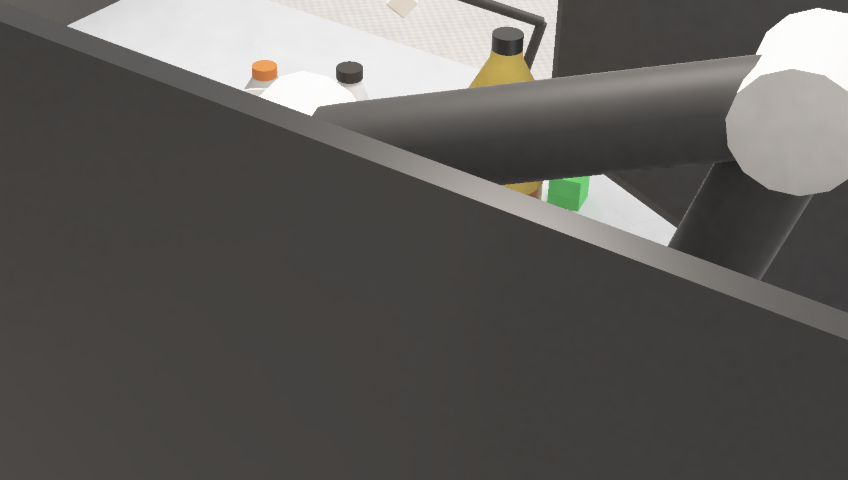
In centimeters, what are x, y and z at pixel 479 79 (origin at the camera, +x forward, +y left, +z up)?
(142.8, -5.3, 15.3)

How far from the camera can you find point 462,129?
1.010m

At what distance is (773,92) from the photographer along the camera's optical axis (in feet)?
3.125

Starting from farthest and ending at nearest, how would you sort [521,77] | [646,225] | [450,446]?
[646,225]
[521,77]
[450,446]

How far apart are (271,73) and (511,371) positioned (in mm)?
1033

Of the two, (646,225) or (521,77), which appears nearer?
(521,77)

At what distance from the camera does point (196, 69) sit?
200.5cm

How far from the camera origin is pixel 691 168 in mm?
1455

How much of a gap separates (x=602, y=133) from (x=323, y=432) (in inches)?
10.64

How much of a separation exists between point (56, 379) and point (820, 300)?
679 millimetres

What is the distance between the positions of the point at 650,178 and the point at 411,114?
21.62 inches

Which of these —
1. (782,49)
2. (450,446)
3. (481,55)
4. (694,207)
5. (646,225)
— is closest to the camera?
(450,446)

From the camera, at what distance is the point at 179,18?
84.06 inches

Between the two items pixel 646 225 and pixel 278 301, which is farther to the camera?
pixel 646 225

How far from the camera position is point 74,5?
210.5 cm

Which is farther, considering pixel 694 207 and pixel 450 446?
pixel 694 207

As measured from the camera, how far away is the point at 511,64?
1.411 m

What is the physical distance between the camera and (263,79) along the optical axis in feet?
5.836

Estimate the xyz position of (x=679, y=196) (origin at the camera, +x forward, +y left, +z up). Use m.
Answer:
(1.484, -0.253, 0.043)

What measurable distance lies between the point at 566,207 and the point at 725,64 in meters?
0.752

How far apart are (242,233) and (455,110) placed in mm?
203

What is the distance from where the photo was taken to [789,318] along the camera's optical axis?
68.8 centimetres

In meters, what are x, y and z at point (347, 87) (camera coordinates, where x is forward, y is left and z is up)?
(1.667, 0.085, 0.170)
